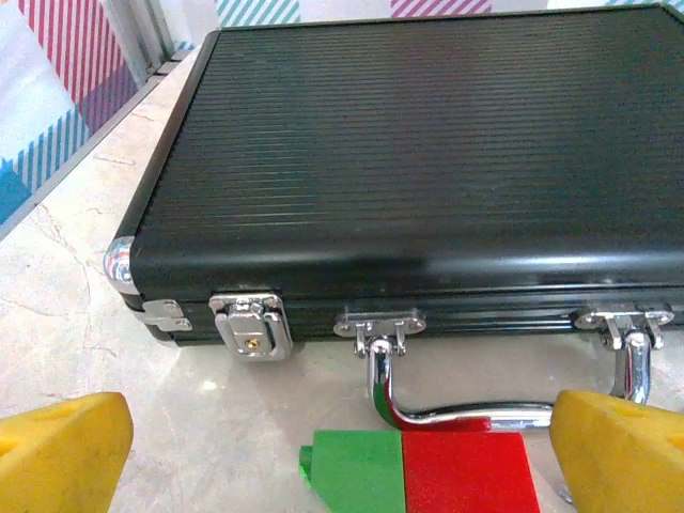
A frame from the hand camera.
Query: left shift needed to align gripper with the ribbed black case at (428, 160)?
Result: no
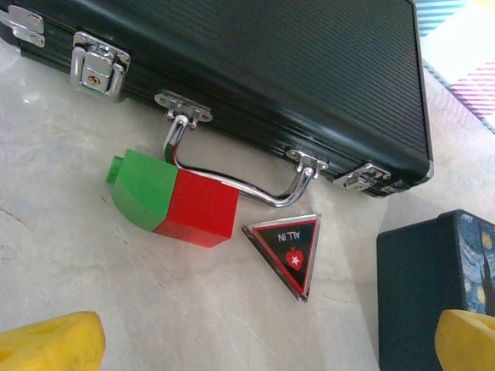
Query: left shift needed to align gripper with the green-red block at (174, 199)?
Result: yes
